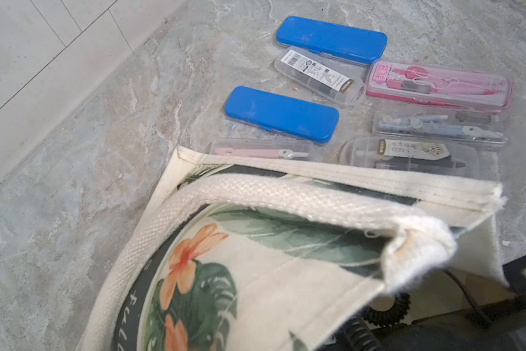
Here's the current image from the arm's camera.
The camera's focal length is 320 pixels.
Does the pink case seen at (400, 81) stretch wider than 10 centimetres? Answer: No
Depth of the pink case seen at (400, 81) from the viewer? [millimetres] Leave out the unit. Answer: 416
